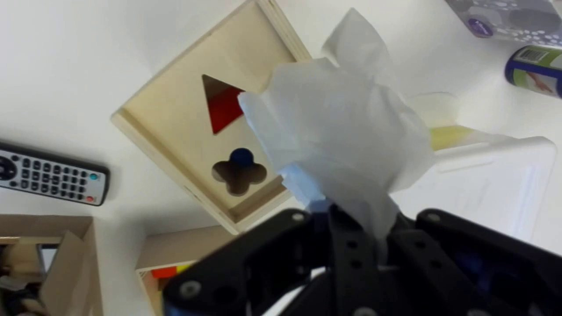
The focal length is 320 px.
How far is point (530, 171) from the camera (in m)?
0.335
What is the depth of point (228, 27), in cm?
22.4
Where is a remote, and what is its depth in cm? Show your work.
Position in the image: (37, 172)
Endpoints: (48, 196), (56, 155)
Size in the image = √((56 - 48)² + (196 - 155)²) = 42 px
True size ≈ 5.0 cm
Depth = focal length · true size / size in the image = 320 · 5.0 / 42 = 38.1 cm
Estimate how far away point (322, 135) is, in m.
0.141
